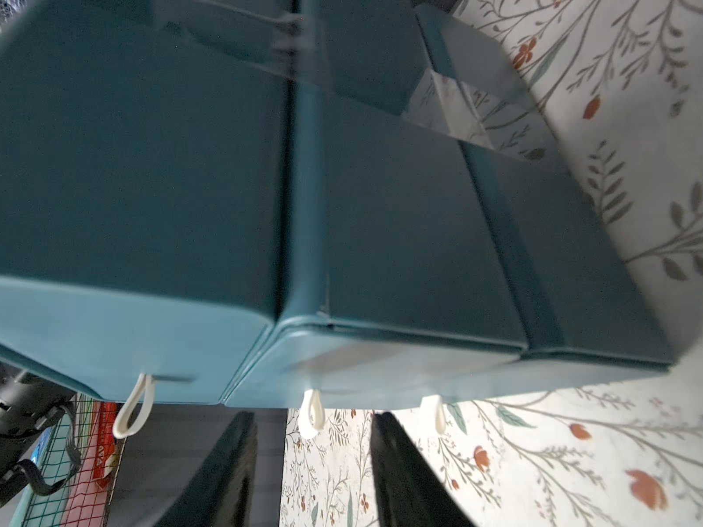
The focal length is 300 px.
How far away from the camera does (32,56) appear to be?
6.4cm

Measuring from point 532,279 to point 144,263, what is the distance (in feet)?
0.374

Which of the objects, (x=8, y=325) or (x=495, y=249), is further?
(x=495, y=249)

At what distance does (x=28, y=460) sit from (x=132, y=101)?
29.2cm

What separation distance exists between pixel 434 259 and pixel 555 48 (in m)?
0.182

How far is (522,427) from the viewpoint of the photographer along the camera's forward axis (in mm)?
172

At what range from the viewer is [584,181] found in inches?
6.43

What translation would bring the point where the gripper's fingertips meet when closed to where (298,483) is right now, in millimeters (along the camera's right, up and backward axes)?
(-76, -275, -369)

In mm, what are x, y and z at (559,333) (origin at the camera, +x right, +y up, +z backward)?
(63, -20, -100)

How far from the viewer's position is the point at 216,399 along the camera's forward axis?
0.163 metres

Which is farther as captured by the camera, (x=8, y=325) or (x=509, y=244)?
(x=509, y=244)

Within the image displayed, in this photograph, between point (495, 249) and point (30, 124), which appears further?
point (495, 249)

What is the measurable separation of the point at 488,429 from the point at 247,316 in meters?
0.182

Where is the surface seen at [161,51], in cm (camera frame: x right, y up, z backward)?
(-5.8, 6.0, -8.3)

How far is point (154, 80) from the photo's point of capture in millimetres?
77

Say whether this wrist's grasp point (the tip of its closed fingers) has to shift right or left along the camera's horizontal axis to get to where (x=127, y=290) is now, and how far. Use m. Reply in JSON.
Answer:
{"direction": "left", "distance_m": 0.034}

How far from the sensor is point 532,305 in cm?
10.0

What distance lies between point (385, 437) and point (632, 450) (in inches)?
4.50

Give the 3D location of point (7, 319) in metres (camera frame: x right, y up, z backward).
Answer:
(-0.080, -0.012, -0.060)

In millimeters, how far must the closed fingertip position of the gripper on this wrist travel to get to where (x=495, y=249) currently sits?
79

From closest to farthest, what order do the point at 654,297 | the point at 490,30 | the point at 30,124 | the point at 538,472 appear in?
1. the point at 30,124
2. the point at 654,297
3. the point at 538,472
4. the point at 490,30

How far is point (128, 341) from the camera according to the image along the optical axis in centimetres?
7.6

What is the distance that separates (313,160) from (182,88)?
4.3 cm

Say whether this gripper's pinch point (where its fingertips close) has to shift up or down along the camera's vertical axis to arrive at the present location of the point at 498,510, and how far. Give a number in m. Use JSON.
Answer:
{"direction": "down", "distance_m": 0.079}

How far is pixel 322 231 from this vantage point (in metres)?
0.074

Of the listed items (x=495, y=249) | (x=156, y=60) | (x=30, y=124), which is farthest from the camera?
(x=495, y=249)

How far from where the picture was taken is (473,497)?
7.51 inches
